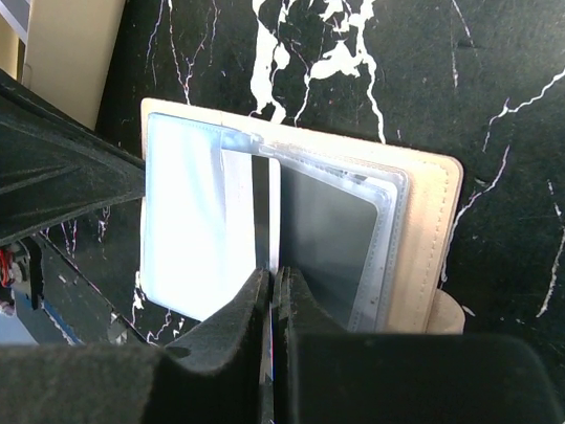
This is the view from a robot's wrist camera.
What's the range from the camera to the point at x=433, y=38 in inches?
4.6

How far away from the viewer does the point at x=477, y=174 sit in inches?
4.5

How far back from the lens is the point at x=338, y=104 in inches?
5.5

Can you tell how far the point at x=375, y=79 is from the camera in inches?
5.1

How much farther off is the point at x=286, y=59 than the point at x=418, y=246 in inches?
0.9

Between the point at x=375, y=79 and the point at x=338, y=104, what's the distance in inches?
0.6

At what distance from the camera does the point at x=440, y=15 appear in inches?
4.5

